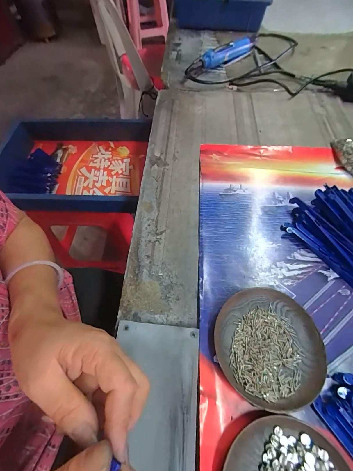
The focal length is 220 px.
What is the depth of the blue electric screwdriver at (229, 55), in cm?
57.9
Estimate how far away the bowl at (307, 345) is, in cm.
24.5
